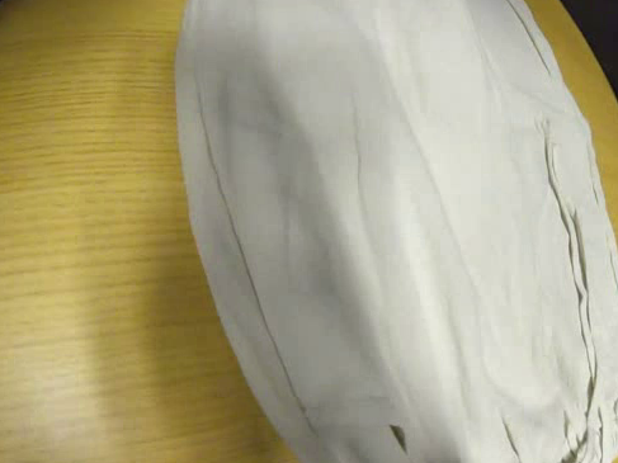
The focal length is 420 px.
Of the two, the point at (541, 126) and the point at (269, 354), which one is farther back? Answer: The point at (541, 126).
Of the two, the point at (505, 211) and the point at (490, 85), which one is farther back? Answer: The point at (490, 85).
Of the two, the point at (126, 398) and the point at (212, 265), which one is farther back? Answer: The point at (212, 265).
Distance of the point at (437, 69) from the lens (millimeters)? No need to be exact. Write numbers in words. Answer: Two hundred thirty-six millimetres.
